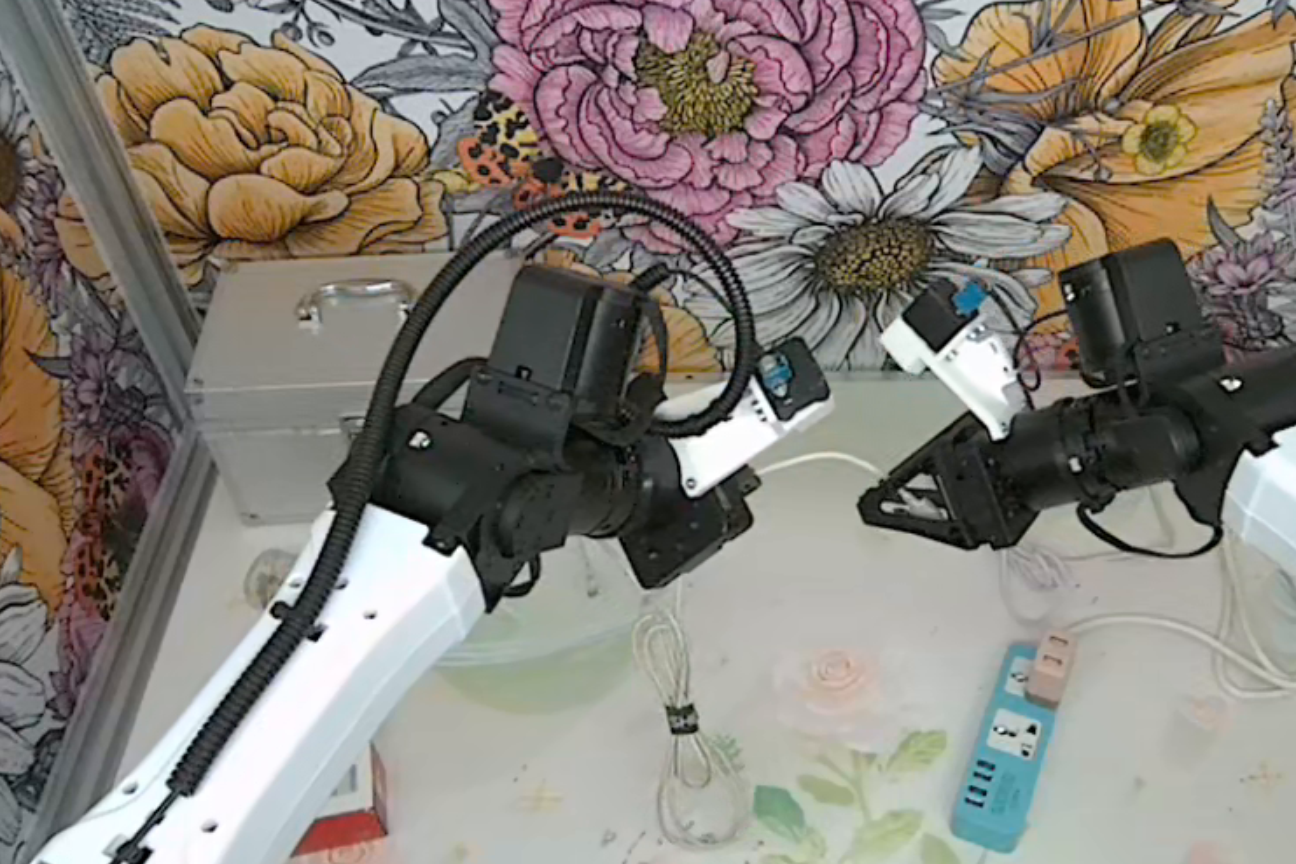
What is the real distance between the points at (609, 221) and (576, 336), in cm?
58.0
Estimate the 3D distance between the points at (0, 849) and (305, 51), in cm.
63.3
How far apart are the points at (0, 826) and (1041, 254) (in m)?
0.94
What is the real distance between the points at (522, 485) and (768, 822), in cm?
47.8
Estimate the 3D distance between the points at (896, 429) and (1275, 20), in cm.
49.1
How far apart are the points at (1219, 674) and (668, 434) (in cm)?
56.0
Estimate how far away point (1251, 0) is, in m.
0.99
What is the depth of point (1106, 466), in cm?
71.4
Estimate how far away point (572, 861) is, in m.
0.94
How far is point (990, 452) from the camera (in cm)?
73.5
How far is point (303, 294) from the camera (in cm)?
107.3
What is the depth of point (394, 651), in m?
0.51
